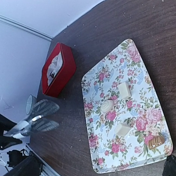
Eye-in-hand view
### Looking at the image, how far left or right of the fingertips is the chocolate seen at (124, 90) (cm)? Answer in JSON. Positive means right.
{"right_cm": 5.5}

### The chocolate seen at (124, 90) is how far from the camera (cm)? Answer in JSON.
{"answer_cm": 32.7}

